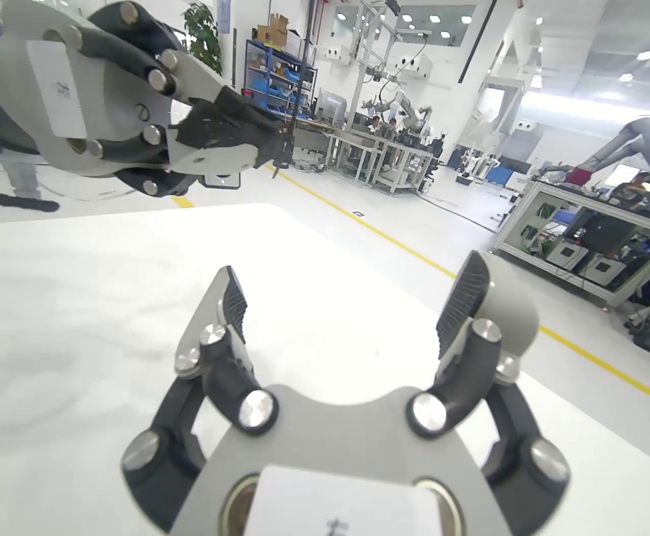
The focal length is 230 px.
Operator: Tell me the distance from the camera to the potted plant @ (x=204, y=30).
a: 6.7 m
b: 3.9 m
Robot: b: 3.9 m
Operator: Depth estimate for the spot at pixel (x=288, y=279), please.
a: 1.5 m
b: 0.2 m
c: 0.8 m
d: 0.4 m
Robot: d: 0.4 m
Operator: distance from camera to the spot at pixel (x=557, y=19)?
a: 4.2 m
b: 0.5 m
c: 1.0 m
d: 2.0 m
Robot: a: 4.2 m
Operator: is the spot at pixel (x=228, y=399) more distant from the lens than the spot at pixel (x=490, y=189)
a: No
b: Yes
Robot: a: No
Operator: For my depth test, please say which of the spot at pixel (x=91, y=58) and the spot at pixel (x=341, y=90) is the farther object.
a: the spot at pixel (x=341, y=90)
b: the spot at pixel (x=91, y=58)
Robot: a: the spot at pixel (x=341, y=90)
Operator: From the camera, how far is the spot at pixel (x=265, y=64)?
a: 3.8 m
b: 12.1 m
c: 21.4 m
d: 6.8 m
Robot: a: 3.8 m
